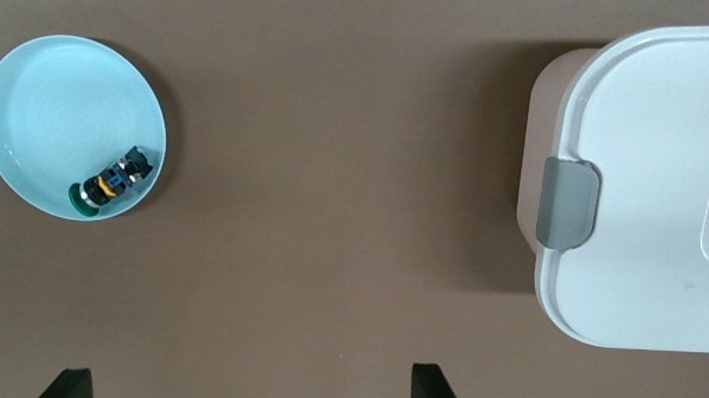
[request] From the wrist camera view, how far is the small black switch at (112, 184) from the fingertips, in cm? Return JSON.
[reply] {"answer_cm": 38.9}
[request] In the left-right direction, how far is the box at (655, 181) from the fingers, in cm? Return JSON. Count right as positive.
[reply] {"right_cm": 26.1}
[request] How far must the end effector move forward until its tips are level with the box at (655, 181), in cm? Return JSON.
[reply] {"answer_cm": 20.7}
